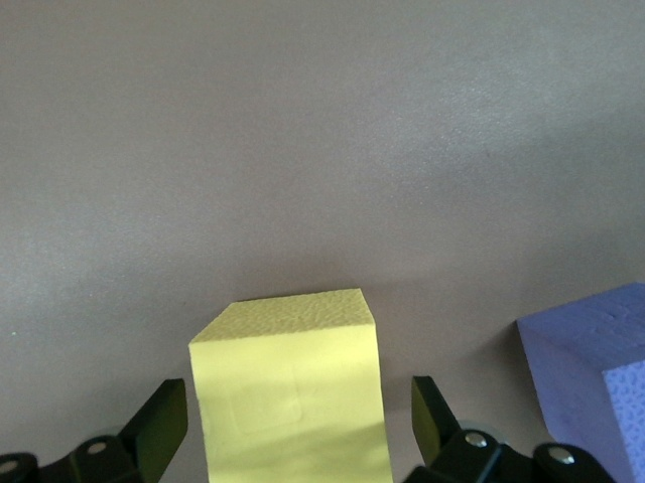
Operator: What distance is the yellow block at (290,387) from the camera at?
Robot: approx. 12.1 centimeters
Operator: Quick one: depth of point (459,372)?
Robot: approx. 18.3 centimeters
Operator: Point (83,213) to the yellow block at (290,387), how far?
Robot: approx. 13.0 centimeters
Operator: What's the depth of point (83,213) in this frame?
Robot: approx. 17.8 centimeters
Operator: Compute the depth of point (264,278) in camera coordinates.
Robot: approx. 18.1 centimeters
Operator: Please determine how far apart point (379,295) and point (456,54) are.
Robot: approx. 11.3 centimeters
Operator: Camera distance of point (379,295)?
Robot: approx. 18.1 centimeters
